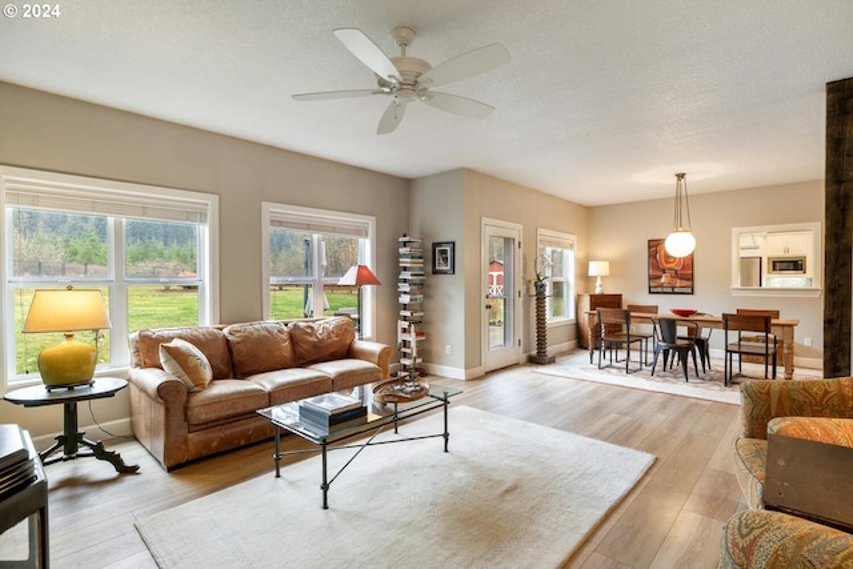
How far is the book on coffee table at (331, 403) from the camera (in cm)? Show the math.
Edges: (299, 401), (363, 406)
Real size ≈ 39.6 cm
Size in the image = √((363 - 299)² + (406 - 401)²) = 64 px
Focal length ≈ 410 px
Distance from the camera = focal length × real size / size in the image = 410 × 39.6 / 64 = 253.7 cm
